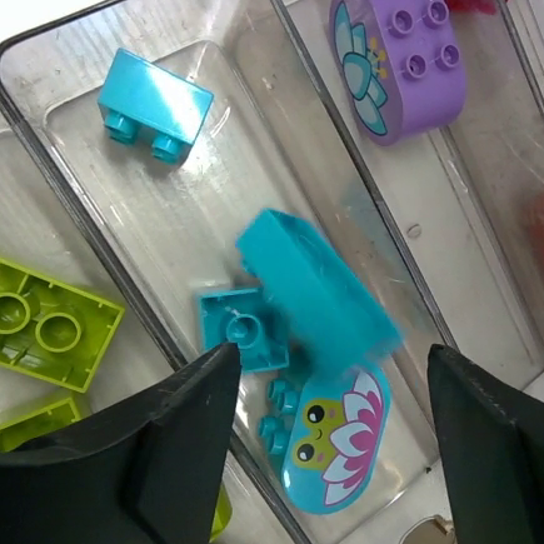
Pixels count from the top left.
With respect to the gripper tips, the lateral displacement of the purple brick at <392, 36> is 21 millimetres to the right.
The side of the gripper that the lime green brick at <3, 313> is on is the left.
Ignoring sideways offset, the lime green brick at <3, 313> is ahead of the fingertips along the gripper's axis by 12 millimetres.
